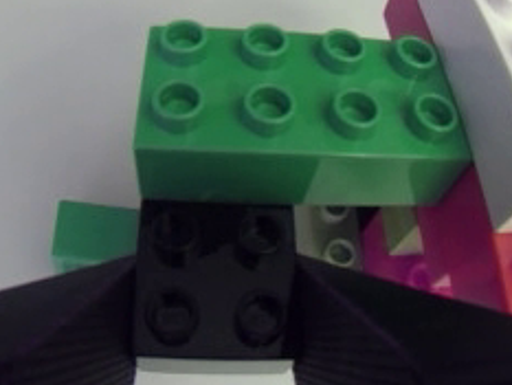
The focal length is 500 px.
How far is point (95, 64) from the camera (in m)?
0.21
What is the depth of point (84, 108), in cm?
20.1
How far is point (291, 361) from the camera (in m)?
0.09
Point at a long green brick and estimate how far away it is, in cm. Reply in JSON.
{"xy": [295, 111], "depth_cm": 9.4}
